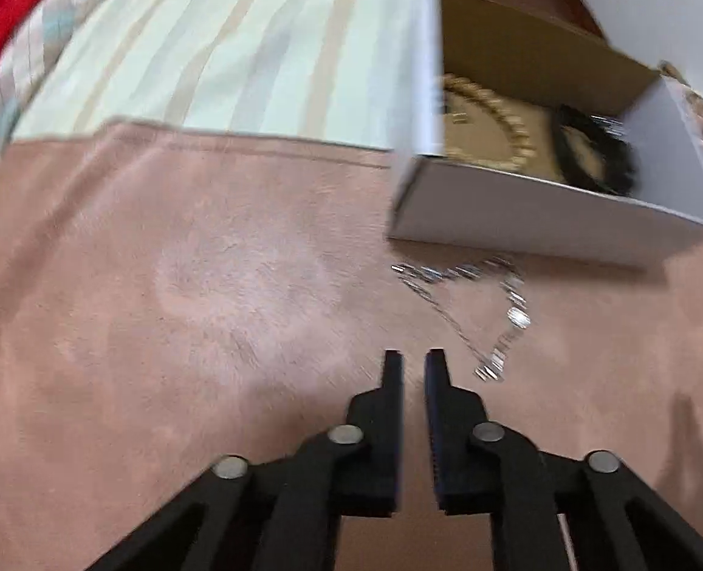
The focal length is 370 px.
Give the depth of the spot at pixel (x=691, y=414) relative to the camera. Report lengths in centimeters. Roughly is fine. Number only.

17

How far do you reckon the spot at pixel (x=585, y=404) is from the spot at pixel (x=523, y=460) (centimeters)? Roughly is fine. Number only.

14

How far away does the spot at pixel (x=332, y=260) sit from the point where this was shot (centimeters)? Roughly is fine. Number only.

17

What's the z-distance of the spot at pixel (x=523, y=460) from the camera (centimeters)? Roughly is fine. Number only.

6

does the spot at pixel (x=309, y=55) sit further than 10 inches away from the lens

No.

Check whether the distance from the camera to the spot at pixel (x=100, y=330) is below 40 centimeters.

Yes.

